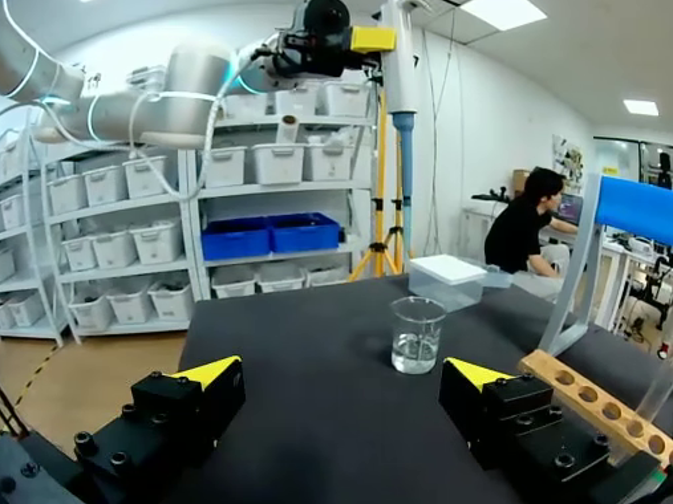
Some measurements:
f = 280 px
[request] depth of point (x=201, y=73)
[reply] 303 mm
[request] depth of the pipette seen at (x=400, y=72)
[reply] 208 mm
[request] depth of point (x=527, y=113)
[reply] 2725 mm
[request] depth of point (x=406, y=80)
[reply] 211 mm
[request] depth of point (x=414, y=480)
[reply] 170 mm
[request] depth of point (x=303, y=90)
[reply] 1529 mm
